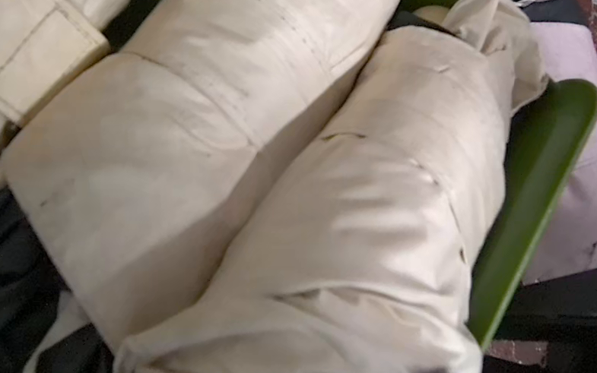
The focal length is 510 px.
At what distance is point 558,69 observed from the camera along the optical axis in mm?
247

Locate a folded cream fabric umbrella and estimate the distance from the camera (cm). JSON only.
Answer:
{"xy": [316, 215], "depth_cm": 10.4}

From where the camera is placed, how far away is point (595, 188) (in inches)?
9.71

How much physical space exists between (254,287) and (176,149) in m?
0.04

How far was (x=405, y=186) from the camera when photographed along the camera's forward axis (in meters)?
0.11

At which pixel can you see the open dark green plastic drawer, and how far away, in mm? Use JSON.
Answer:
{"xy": [544, 152], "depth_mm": 158}

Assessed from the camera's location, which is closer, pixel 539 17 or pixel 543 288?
pixel 543 288

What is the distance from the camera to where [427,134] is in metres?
0.12

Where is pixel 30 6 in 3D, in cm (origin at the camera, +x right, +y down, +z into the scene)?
(-6.3, -4.0, 11.5)

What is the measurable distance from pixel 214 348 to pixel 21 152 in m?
0.06

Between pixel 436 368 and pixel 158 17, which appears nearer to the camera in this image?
pixel 436 368

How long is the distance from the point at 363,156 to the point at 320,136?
1.5 cm

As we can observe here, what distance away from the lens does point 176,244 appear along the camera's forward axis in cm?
11.0

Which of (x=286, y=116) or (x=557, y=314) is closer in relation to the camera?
(x=286, y=116)

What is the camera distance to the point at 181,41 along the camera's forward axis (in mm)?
120

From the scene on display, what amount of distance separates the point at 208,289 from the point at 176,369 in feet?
0.06

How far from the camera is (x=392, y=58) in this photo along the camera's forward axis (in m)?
0.14

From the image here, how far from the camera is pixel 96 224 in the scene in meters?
0.11

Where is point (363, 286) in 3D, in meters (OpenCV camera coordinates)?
(0.011, 0.016, 0.094)
